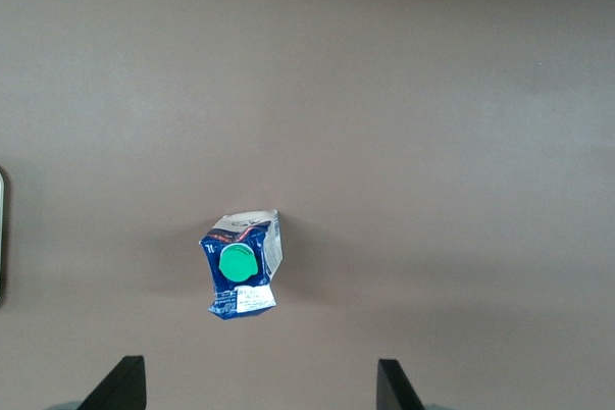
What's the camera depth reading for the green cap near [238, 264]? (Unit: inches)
13.7in

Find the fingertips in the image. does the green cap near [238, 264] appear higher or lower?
higher

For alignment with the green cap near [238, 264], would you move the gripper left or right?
left

